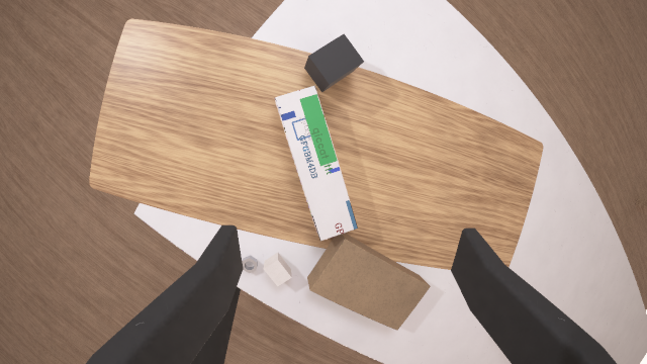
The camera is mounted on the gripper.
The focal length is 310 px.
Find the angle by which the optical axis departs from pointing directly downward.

About 11 deg.

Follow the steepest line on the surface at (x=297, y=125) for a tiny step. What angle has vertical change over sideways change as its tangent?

About 0 deg.

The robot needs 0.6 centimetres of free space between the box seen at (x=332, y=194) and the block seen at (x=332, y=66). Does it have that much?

Yes.

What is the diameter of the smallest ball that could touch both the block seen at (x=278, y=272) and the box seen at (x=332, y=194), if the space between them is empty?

About 5.8 centimetres.

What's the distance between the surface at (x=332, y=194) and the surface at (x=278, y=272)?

About 12.1 centimetres.

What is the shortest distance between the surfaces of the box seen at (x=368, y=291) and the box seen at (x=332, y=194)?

About 1.0 centimetres.

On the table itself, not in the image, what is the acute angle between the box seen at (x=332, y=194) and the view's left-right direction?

About 73 deg.

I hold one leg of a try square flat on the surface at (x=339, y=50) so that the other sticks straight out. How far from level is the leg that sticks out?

About 90 deg.

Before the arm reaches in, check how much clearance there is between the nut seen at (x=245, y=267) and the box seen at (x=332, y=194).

About 8.8 centimetres.

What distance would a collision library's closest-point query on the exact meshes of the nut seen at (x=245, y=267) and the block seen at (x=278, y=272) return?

About 0.9 centimetres.

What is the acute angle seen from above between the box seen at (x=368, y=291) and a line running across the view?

About 33 deg.

